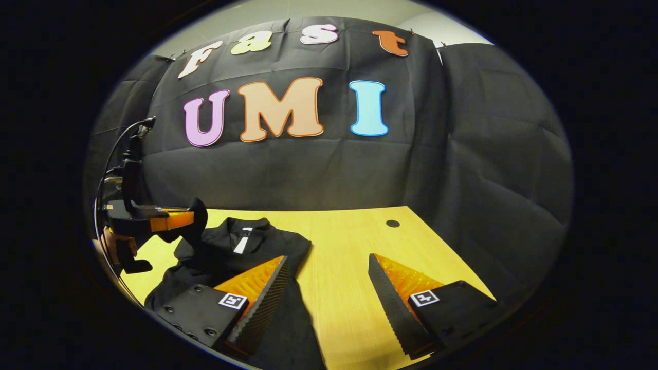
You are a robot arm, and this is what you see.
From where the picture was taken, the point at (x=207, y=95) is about 51 cm away.
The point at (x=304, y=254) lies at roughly 45 cm from the camera.
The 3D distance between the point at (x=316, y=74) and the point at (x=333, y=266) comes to 81 cm.
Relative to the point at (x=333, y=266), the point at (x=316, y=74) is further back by 12 cm.
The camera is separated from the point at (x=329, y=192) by 75 cm.
